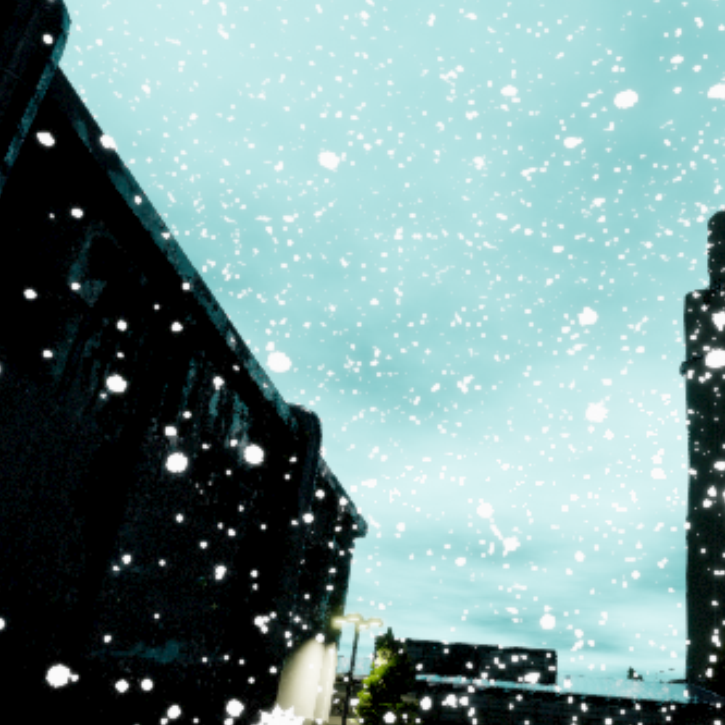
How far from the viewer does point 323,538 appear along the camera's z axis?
34413 millimetres

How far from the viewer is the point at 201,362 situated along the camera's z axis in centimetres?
2328

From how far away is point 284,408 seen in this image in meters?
27.2

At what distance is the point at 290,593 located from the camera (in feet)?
80.3

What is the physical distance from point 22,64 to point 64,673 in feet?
40.1

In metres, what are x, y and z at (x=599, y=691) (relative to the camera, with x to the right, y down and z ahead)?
(13.07, 18.24, 34.77)

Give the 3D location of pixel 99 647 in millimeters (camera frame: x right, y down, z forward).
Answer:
(-6332, 7057, 16796)

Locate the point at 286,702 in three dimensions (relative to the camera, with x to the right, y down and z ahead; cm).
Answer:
(-335, 1516, 2927)

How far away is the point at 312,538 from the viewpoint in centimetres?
3288

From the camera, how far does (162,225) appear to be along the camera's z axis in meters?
19.5

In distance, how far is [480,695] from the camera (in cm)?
3444

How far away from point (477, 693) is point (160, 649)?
20.8m

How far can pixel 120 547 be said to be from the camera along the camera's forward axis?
17857 mm

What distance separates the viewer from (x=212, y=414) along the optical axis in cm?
2383
